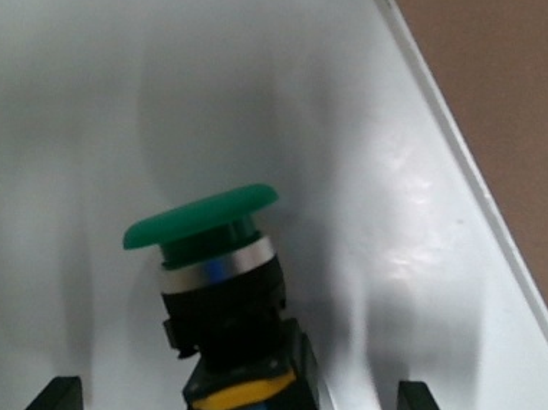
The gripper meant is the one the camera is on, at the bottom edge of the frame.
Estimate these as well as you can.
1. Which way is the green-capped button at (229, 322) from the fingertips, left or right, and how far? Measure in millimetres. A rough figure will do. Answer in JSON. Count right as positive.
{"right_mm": -2}
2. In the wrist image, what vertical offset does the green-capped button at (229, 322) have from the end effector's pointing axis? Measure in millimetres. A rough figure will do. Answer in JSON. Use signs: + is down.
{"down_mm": -34}
